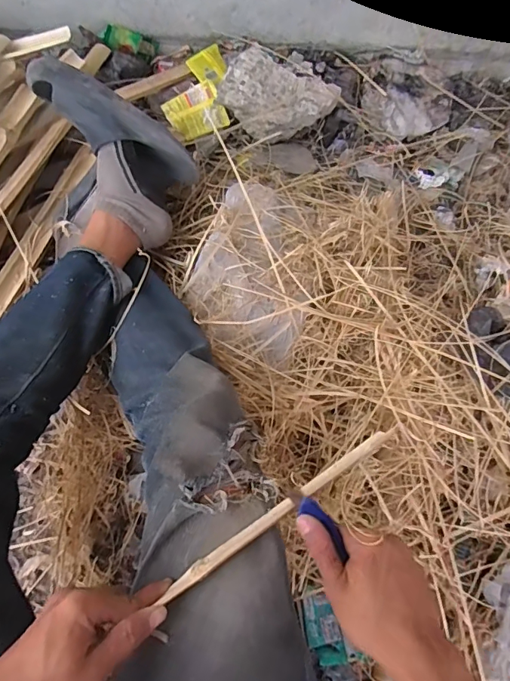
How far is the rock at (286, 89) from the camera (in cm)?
95.5
